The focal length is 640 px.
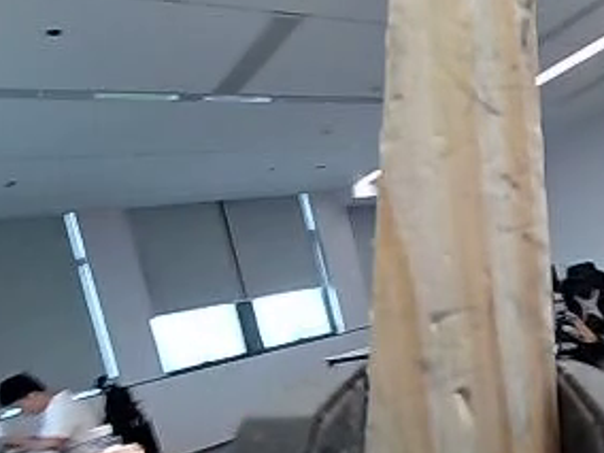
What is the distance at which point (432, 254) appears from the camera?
0.088 m

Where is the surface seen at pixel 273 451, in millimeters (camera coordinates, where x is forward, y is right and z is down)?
(70, -3, 25)

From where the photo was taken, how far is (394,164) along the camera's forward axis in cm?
9.6

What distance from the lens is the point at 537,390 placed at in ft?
0.256

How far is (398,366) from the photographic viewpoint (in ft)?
0.278

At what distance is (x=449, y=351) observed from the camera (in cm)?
8.3

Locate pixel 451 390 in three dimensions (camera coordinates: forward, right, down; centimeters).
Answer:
(8.1, 1.9, 2.1)

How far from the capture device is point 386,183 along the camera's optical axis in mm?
95

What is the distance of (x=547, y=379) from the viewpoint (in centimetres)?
7.9

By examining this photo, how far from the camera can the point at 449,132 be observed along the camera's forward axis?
95 millimetres

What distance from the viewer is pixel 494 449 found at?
3.00 inches

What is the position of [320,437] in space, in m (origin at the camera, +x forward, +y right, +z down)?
(0.072, 0.002, 0.024)
